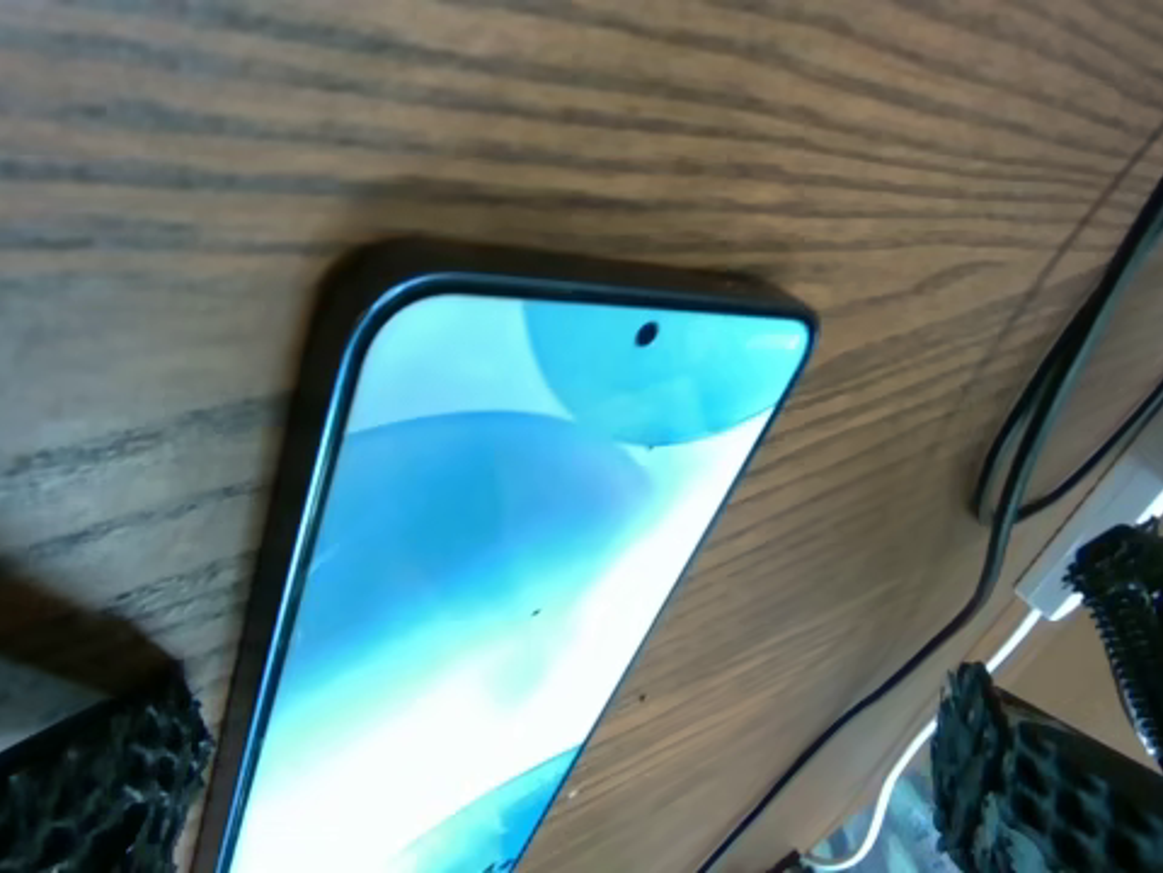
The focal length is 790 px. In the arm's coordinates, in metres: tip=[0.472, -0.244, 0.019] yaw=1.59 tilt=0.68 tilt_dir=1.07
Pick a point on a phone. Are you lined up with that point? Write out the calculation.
Phone: pixel (536, 401)
Where the gripper would land, going straight down: (478, 592)
Error right in the picture ≈ 0.011 m
Error up in the picture ≈ 0.030 m
Picture right, in the arm's axes = (cos(yaw), sin(yaw)) = (cos(1.59), sin(1.59)) = (-0.019, 1.000)
Picture up, in the arm's axes = (-sin(yaw), cos(yaw)) = (-1.000, -0.019)
Move = error right * picture right + error up * picture up = 0.011 * (-0.019, 1.000) + 0.030 * (-1.000, -0.019) = (-0.030, 0.010) m
Target = tip + move = (0.472, -0.244) + (-0.030, 0.010) = (0.442, -0.234) m
Distance to move = sqrt((-0.030)^2 + 0.010^2) = 0.032 m
Lined up (within 0.02 m)? 0.032 >= 0.02, so no
